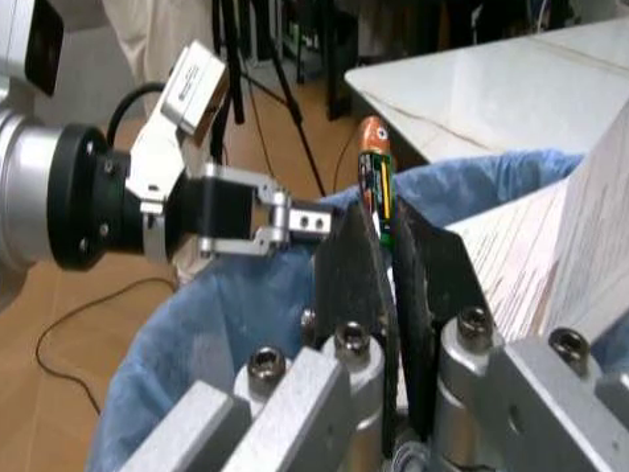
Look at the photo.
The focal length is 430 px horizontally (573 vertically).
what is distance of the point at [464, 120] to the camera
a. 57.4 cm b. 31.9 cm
a
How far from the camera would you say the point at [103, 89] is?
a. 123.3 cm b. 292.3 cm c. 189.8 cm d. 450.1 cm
b
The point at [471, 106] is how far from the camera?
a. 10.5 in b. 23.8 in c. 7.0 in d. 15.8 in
b
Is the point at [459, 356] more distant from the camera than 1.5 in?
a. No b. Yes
b
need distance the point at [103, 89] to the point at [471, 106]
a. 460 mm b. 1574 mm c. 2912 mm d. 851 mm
c
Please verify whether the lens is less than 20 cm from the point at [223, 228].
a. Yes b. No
b
